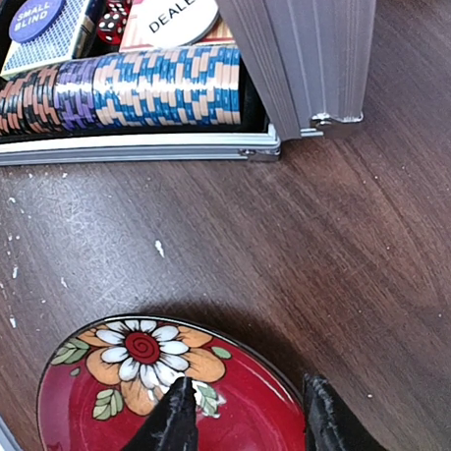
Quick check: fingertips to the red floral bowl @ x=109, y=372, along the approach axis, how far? Approx. 4.3cm.
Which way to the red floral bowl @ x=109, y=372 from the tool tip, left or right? Left.
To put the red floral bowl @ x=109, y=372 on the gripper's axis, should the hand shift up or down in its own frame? Down.
